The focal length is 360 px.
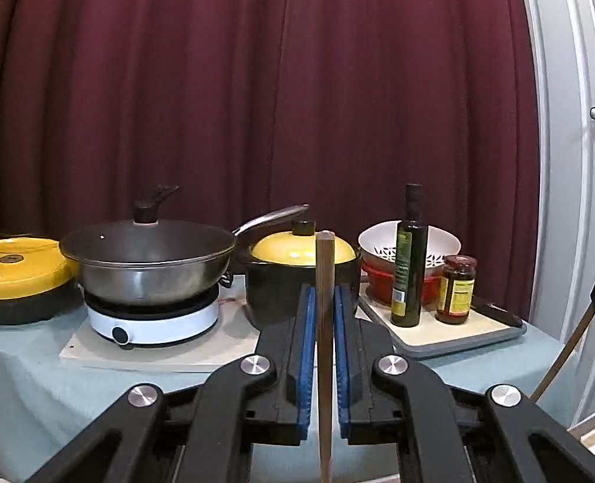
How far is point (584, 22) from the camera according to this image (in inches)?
26.08

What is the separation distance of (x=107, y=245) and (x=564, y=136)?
120.0 cm

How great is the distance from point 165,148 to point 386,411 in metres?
0.94

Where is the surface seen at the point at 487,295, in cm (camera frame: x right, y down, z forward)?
(54.4, 16.6, 93.9)

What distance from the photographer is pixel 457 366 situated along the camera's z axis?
0.56 meters

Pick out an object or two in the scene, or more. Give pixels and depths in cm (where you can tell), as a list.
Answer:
- yellow-lidded pot (292, 282)
- upright wooden chopstick (325, 377)
- wok (149, 264): 48.2 cm

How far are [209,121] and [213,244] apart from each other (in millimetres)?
444

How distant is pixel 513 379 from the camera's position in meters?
0.52

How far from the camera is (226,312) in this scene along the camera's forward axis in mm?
724

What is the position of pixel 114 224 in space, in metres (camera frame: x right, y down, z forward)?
(-0.327, -0.024, 0.586)

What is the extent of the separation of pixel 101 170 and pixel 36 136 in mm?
237

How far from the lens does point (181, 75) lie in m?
0.83

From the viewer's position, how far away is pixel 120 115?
840 mm

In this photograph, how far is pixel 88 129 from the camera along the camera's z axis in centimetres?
79.9

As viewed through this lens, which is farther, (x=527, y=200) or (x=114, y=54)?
(x=527, y=200)

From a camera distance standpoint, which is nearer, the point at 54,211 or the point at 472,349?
the point at 472,349

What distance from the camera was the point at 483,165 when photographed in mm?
931

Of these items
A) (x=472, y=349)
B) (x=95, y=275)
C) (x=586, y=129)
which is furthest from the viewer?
(x=586, y=129)
